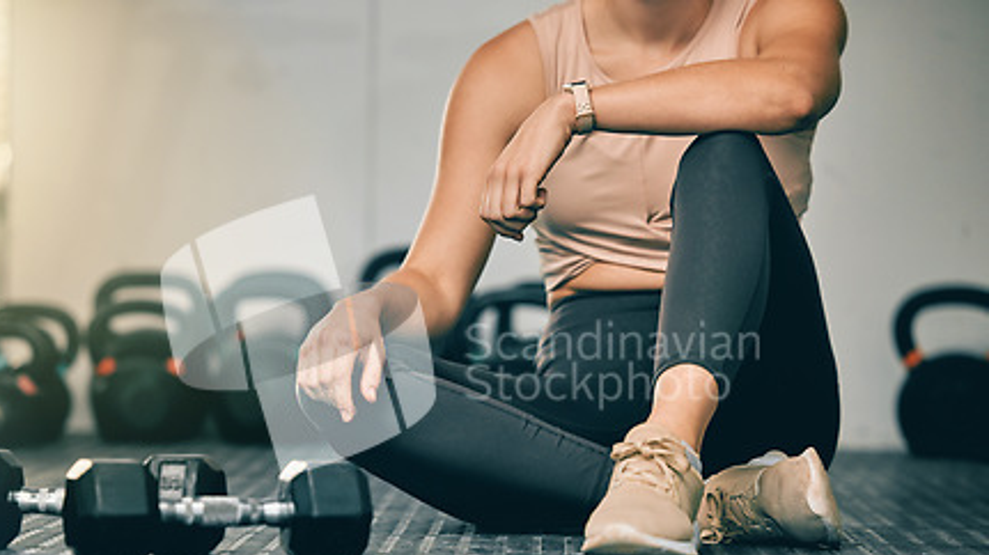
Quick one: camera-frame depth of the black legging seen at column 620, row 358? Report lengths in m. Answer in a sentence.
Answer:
The estimated depth of the black legging seen at column 620, row 358 from the camera is 2.071 meters.
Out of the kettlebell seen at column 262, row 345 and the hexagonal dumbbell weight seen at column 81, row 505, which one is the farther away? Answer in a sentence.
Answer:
Measured from the camera, the farther of the kettlebell seen at column 262, row 345 and the hexagonal dumbbell weight seen at column 81, row 505 is the kettlebell.
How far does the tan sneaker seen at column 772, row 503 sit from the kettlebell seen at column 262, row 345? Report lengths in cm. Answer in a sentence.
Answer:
Taking depth into account, the kettlebell seen at column 262, row 345 and the tan sneaker seen at column 772, row 503 are 151.1 centimeters apart.
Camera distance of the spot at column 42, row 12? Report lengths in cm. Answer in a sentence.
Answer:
From the lens, the spot at column 42, row 12 is about 392.5 centimeters away.
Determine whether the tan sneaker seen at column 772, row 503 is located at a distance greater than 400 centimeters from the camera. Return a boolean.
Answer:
false
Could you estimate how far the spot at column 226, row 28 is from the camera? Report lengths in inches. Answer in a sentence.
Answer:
The spot at column 226, row 28 is at a depth of 153.8 inches.
